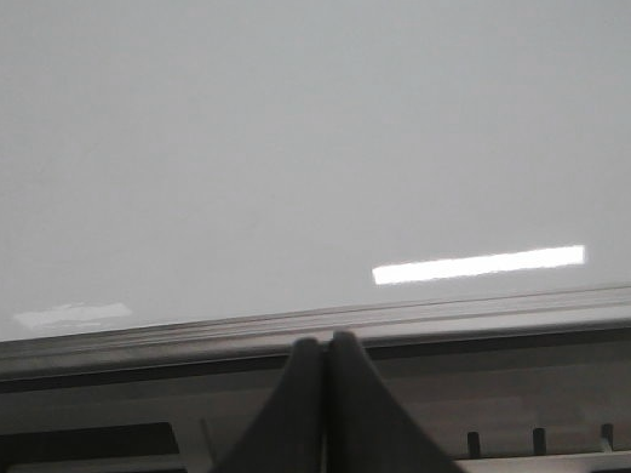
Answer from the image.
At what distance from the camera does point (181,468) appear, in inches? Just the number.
16
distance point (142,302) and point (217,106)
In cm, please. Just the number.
12
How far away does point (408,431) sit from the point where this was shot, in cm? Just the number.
8
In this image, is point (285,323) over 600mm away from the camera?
no
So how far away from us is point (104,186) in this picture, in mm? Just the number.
341
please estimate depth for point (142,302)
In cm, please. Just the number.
33
